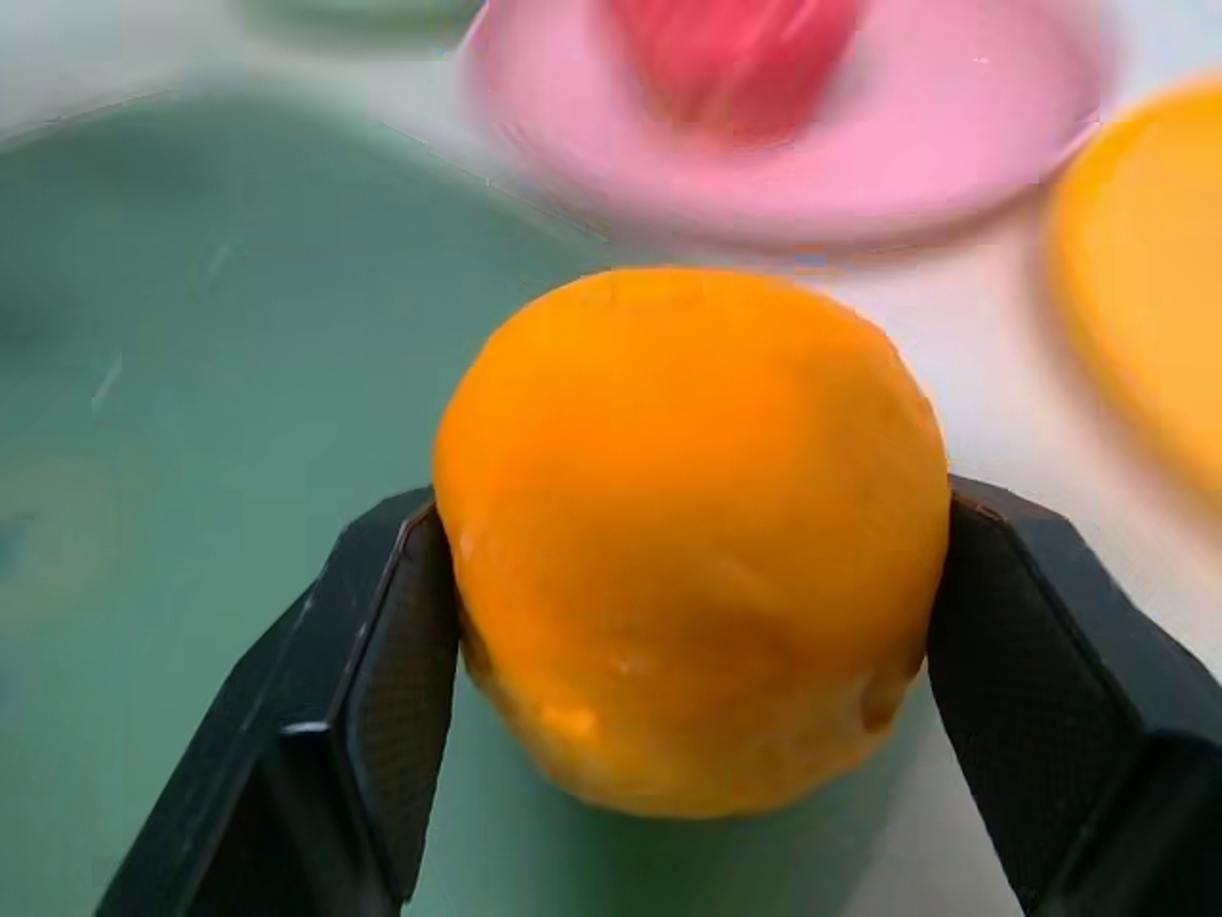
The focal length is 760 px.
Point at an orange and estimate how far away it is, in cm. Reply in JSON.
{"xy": [688, 518], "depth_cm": 6.9}
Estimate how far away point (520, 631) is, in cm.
7.2
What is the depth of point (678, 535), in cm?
6.8
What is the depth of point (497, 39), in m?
0.250
